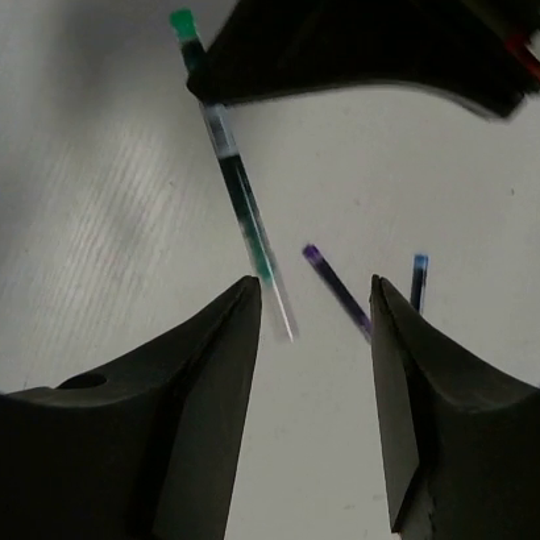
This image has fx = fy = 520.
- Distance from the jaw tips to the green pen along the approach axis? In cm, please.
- 11.1 centimetres
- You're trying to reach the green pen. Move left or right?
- left
